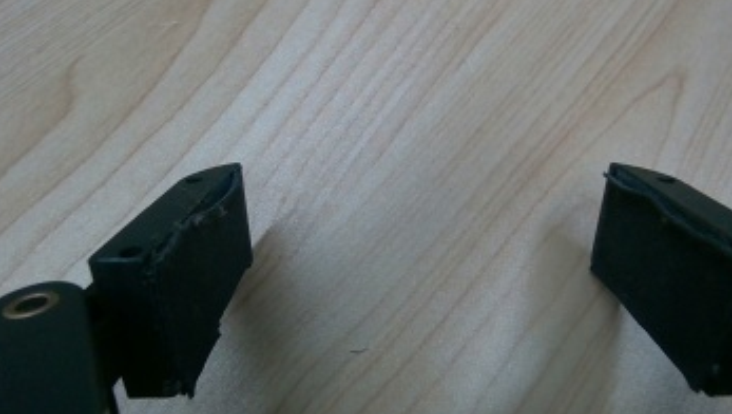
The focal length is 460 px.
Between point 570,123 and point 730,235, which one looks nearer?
point 730,235

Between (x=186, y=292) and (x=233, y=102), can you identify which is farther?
(x=233, y=102)

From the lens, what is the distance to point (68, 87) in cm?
12.7

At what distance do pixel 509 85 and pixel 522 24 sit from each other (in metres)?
0.02

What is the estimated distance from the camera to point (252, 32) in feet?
0.43

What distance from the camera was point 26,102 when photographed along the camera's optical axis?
0.411 ft

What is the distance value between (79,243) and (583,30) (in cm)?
14.2

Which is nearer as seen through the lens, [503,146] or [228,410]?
[228,410]

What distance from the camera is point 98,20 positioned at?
0.14 m

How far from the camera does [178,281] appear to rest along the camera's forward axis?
6.9 centimetres

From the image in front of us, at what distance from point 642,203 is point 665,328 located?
2.1cm

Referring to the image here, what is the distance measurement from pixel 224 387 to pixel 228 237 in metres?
0.03

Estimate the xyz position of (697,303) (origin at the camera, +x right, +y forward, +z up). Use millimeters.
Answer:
(51, 67, -15)

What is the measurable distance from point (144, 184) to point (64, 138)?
0.089 feet

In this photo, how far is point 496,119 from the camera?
11.6 cm

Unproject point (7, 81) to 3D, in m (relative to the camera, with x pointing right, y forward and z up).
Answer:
(-0.097, 0.128, 0.034)

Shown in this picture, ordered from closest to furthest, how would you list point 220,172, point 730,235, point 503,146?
point 730,235
point 220,172
point 503,146

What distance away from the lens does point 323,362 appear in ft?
0.31

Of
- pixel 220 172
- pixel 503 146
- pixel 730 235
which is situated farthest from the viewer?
pixel 503 146

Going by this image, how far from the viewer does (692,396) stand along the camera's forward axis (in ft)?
0.29

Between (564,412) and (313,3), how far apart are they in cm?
12.4

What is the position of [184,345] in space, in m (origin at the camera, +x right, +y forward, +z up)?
(-0.027, 0.070, -0.021)

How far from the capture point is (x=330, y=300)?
100 mm
